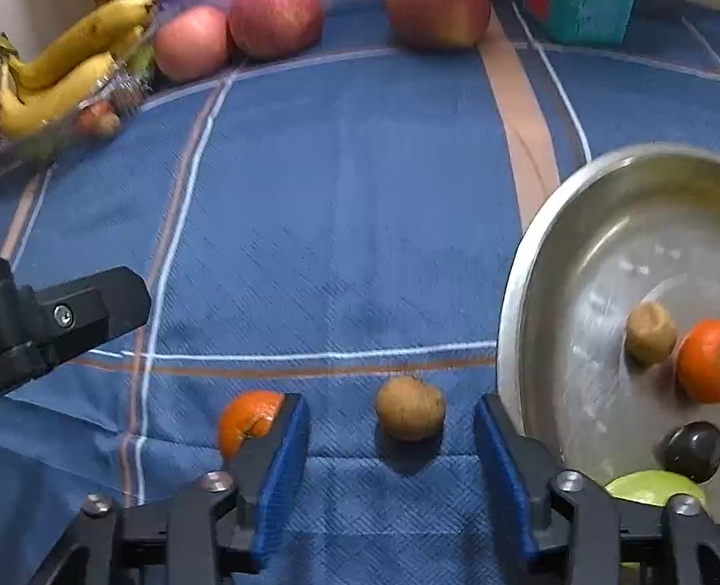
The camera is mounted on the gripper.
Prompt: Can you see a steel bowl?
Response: yes

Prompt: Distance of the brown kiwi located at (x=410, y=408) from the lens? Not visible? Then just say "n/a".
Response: approx. 14.3 cm

